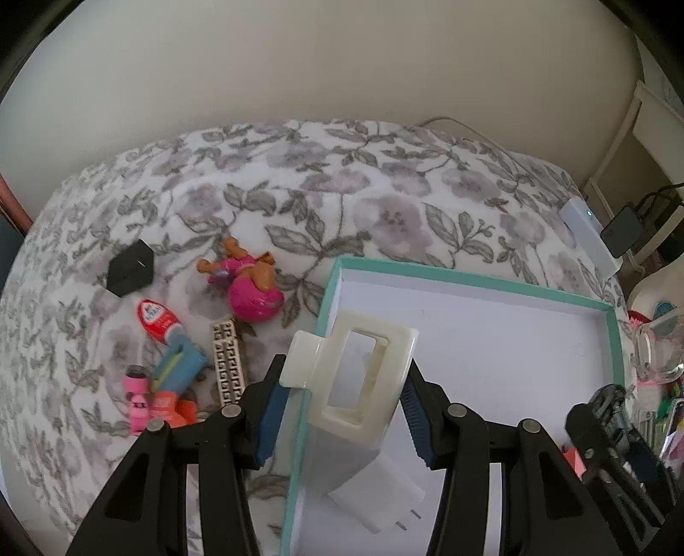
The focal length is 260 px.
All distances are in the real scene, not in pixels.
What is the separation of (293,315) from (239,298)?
46mm

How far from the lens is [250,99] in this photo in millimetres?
324

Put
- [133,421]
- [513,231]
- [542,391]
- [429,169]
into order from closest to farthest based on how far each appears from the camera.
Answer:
[133,421]
[542,391]
[513,231]
[429,169]

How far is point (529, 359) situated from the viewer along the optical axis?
174 millimetres

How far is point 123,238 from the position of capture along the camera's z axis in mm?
231

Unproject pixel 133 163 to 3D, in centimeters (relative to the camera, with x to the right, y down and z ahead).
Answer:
(-38.9, -24.4, 33.0)

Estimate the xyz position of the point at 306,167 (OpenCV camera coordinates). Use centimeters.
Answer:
(-4.0, -14.6, 27.6)

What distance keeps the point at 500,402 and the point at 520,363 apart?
3.8 centimetres

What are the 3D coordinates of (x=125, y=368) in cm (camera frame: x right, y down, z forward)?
(-19.9, 6.9, 17.5)

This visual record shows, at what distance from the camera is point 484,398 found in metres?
0.163

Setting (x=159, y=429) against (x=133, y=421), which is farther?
(x=133, y=421)

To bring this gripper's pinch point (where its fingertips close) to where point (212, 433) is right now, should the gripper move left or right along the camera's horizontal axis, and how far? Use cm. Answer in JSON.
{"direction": "left", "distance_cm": 3.8}

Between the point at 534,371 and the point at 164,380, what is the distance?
29.1cm

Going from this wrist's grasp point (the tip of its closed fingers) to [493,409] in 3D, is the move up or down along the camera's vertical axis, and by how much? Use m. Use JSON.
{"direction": "down", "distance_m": 0.052}

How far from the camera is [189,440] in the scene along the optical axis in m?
0.064

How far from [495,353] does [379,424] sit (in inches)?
5.43

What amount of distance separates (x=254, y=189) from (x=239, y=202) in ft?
0.073

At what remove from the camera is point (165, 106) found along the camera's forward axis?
0.313m

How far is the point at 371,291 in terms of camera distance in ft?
0.665

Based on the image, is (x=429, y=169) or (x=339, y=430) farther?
(x=429, y=169)

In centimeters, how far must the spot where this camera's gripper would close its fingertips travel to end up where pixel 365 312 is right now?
7.1

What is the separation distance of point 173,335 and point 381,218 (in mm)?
208

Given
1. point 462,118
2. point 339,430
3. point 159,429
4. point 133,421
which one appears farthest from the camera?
point 462,118

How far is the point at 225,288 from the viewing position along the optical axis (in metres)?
0.201

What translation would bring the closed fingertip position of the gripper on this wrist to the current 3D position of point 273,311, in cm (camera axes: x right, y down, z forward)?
(-4.8, -2.2, 5.2)

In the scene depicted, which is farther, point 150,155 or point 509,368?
point 150,155

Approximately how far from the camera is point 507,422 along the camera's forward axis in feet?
0.502
